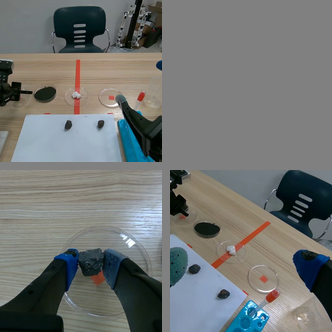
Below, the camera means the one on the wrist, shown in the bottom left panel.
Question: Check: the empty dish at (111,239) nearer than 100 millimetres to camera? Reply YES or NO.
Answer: NO

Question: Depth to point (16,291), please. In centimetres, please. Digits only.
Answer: 15.2

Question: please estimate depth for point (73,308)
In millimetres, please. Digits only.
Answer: 141

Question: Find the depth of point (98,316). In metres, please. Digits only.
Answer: 0.137

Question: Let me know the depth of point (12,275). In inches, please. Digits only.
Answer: 6.1

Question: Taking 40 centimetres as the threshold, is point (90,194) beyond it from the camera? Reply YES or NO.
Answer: NO

